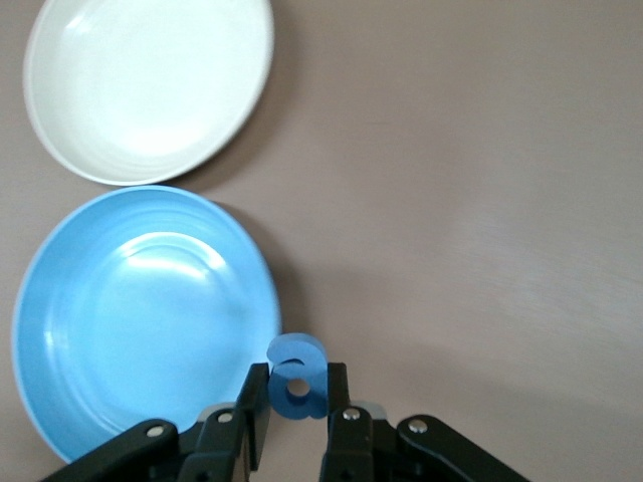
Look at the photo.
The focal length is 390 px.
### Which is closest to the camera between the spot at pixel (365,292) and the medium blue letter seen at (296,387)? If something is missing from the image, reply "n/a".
medium blue letter seen at (296,387)

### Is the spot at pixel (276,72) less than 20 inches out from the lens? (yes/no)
Yes

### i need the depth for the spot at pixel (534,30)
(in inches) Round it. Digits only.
10

